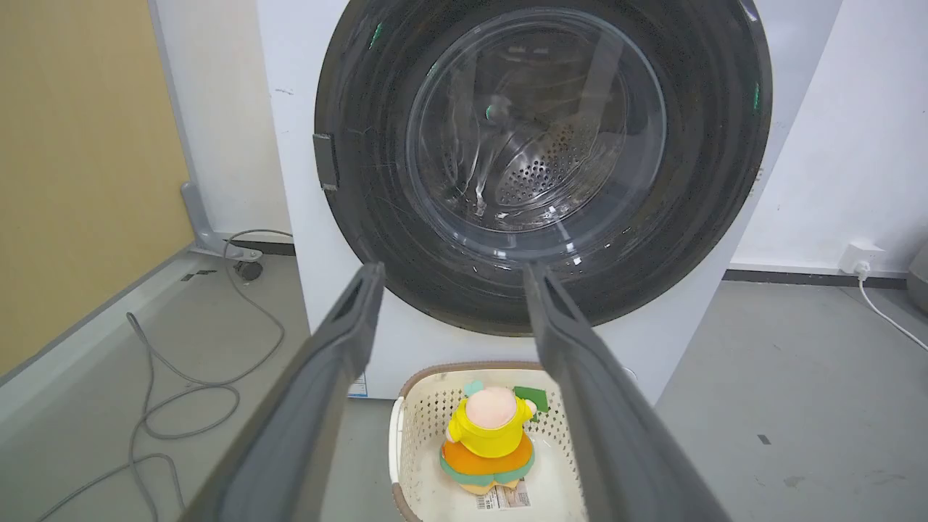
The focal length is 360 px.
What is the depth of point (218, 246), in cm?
103.2
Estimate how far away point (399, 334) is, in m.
0.566
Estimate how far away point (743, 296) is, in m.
1.046
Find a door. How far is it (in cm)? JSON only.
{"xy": [711, 180], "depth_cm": 40.1}
